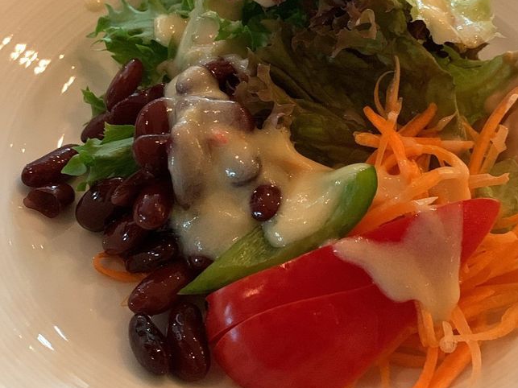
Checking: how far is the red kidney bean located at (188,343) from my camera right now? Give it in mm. About 283 millimeters
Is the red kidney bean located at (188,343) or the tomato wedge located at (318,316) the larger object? The tomato wedge
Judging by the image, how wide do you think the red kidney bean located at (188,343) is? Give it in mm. About 10 millimeters
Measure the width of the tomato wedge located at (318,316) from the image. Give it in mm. About 34 millimeters
